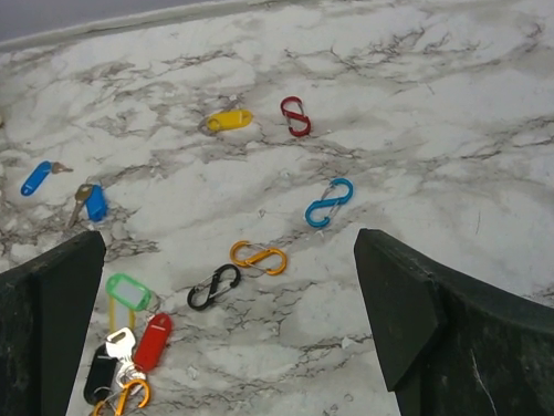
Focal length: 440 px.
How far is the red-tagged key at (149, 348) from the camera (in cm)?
33.9
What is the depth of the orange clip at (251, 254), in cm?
39.4
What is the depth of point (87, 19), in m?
0.663
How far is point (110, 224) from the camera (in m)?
0.446
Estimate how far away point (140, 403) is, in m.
0.339
